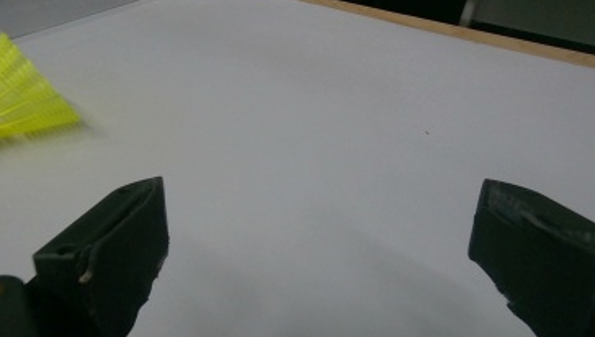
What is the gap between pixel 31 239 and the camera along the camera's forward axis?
16.7 cm

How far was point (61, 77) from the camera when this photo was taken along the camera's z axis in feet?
0.934

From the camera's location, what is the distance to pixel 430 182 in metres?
0.209

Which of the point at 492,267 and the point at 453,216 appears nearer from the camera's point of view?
the point at 492,267

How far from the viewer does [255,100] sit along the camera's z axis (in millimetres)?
268

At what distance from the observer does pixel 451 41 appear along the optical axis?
361mm

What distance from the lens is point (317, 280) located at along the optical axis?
0.520ft

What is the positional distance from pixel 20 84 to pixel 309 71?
20.7cm

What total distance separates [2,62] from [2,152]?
2.17 inches

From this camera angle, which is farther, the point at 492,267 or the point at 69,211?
the point at 69,211

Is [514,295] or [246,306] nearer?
[514,295]

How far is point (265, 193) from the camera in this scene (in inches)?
7.74

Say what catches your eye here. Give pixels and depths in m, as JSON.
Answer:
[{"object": "shuttlecock", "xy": [2, 103], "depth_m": 0.209}]

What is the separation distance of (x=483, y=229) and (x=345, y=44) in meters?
0.294

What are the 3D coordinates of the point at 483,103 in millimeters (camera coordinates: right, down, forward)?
(140, -49, 275)

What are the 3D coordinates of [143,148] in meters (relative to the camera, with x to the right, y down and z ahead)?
(-0.098, -0.013, 0.222)

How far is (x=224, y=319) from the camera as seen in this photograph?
0.469 ft

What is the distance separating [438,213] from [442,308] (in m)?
0.055
